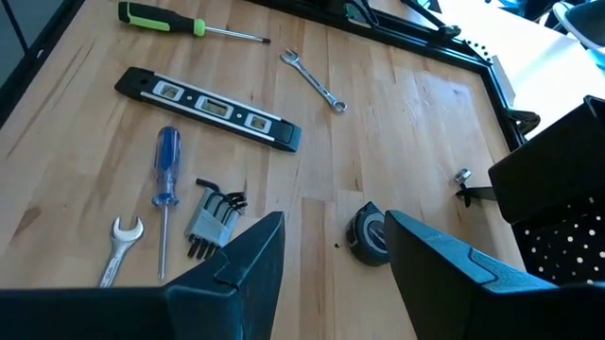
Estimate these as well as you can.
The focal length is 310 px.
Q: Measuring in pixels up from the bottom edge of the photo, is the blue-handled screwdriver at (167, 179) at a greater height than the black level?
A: No
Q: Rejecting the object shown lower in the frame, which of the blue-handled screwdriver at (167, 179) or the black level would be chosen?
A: The black level
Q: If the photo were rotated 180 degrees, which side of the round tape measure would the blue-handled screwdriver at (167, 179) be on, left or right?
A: Right
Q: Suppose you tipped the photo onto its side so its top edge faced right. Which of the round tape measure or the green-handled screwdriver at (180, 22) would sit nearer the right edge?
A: The green-handled screwdriver
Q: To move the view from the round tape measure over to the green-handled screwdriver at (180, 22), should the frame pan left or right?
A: Left
